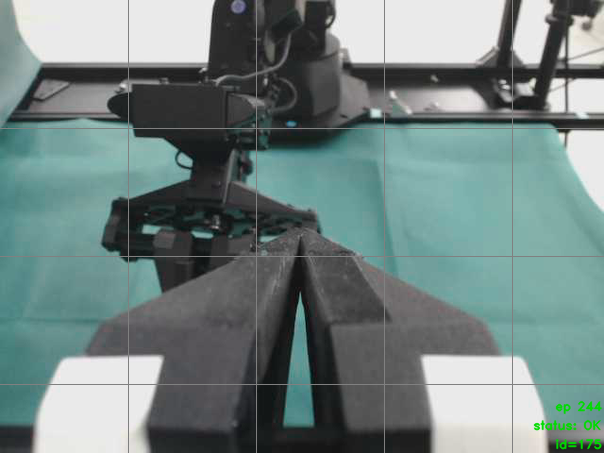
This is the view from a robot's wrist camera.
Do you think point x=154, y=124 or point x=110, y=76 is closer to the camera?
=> point x=154, y=124
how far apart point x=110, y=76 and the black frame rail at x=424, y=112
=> 40.3 centimeters
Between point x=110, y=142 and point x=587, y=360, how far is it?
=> 51.0 centimeters
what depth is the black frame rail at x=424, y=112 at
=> 71.9 centimeters
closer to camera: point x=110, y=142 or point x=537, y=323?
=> point x=537, y=323
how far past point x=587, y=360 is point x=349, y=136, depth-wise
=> 22.9 centimeters
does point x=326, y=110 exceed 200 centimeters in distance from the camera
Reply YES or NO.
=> NO
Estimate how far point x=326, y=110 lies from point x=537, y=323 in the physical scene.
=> 33.3 centimeters
